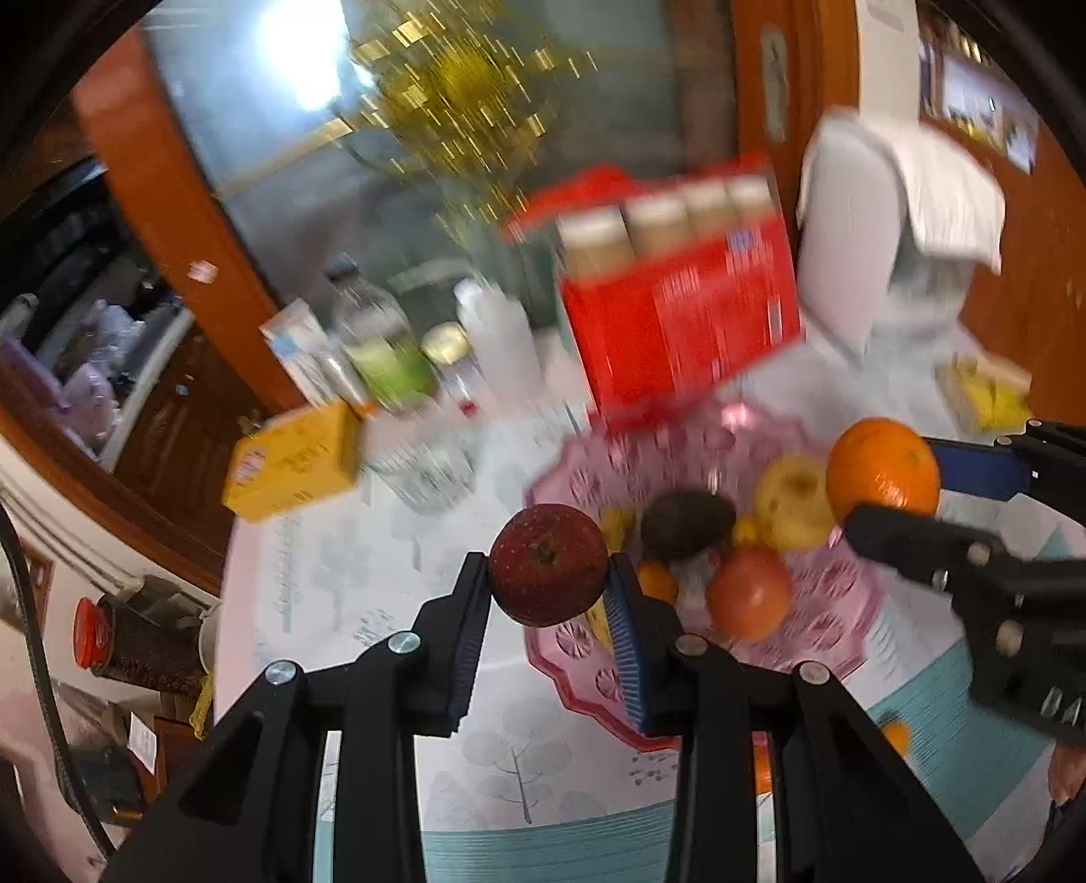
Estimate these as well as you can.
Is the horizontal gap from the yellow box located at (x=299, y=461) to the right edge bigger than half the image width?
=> yes
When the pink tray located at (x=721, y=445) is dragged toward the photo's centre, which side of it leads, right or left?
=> left
